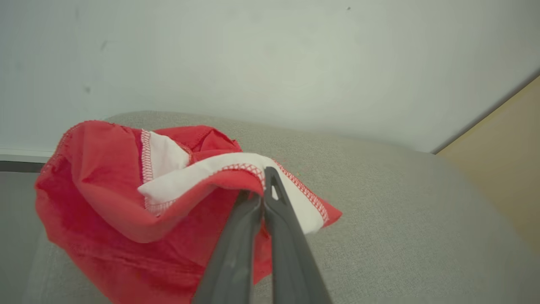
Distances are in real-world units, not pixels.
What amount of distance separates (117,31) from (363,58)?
1.376 feet

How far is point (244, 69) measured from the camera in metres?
0.373

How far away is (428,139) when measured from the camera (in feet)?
2.188

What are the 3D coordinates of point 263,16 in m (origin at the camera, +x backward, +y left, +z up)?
(-0.315, 0.012, 0.234)

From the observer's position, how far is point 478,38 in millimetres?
391

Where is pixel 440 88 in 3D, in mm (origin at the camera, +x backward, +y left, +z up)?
(-487, -413, 192)

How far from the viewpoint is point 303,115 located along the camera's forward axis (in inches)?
18.95

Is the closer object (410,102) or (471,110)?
(410,102)

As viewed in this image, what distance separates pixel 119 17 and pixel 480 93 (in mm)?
837

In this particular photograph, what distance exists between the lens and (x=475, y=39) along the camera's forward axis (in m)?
0.394

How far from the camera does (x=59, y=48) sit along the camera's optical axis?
0.287 meters

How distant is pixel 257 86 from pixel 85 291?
379mm

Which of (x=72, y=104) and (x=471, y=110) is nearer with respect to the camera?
(x=72, y=104)

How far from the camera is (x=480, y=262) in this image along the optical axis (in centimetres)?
30.9

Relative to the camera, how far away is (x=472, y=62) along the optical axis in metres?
0.440

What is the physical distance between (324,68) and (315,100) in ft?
0.232

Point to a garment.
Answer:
(118, 198)

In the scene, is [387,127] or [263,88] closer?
[263,88]
